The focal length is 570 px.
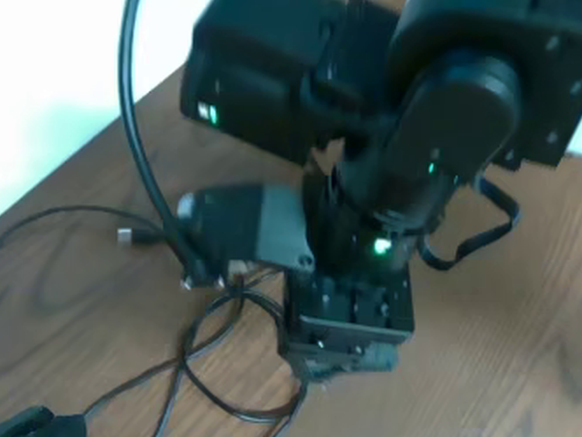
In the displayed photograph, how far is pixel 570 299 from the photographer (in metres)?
0.561

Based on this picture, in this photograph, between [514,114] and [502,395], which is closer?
[514,114]

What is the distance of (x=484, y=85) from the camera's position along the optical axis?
165 millimetres

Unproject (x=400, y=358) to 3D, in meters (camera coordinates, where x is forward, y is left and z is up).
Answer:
(0.528, -0.104, -0.133)

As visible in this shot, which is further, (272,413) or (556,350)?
(556,350)

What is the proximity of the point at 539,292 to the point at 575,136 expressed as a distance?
42.6cm

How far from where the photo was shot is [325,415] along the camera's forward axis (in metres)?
0.501

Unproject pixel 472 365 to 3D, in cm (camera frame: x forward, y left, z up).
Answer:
(52.4, -17.3, -14.1)

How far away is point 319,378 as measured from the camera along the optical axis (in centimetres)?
36.1

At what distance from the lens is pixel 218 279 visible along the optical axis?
0.304m

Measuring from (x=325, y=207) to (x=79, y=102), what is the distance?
415 millimetres

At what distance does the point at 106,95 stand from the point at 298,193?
39.8 cm

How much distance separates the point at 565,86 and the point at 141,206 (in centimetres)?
50.4

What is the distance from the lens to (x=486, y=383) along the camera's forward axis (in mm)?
516

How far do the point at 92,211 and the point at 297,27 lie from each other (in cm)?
44.4

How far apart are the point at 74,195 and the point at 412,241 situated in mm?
446

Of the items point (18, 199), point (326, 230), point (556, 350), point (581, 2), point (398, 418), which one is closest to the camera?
point (581, 2)

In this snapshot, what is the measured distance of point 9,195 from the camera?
0.599 meters

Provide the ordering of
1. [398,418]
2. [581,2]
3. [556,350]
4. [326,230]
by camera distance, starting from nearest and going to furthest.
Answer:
[581,2] → [326,230] → [398,418] → [556,350]

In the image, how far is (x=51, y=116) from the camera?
589 millimetres

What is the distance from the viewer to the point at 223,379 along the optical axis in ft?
1.694

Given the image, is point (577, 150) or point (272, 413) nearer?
point (577, 150)

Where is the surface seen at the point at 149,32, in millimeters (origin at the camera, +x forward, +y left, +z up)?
(639, 150, 200)
